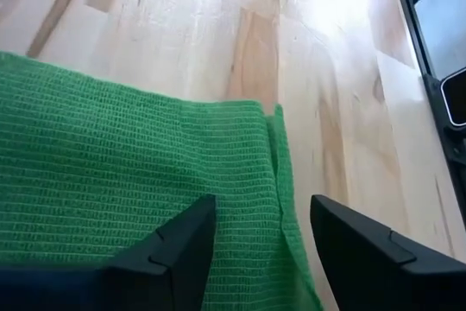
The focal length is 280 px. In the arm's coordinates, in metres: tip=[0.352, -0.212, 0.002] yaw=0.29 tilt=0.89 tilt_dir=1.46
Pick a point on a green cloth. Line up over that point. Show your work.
Green cloth: pixel (91, 155)
Where the gripper would land: (253, 209)
Error right in the image ≈ -0.063 m
Error up in the image ≈ 0.013 m
Image right, in the arm's axes = (cos(yaw), sin(yaw)) = (cos(0.29), sin(0.29)) = (0.958, 0.286)
Image up, in the arm's axes = (-sin(yaw), cos(yaw)) = (-0.286, 0.958)
Move = error right × image right + error up × image up = -0.063 × (0.958, 0.286) + 0.013 × (-0.286, 0.958) = (-0.064, -0.006) m
New position = tip + move = (0.352, -0.212) + (-0.064, -0.006) = (0.288, -0.218) m
Length of the move = √((-0.064)² + (-0.006)²) = 0.064 m
Lined up before the move (within 0.02 m)? 0.064 ≥ 0.02, so no
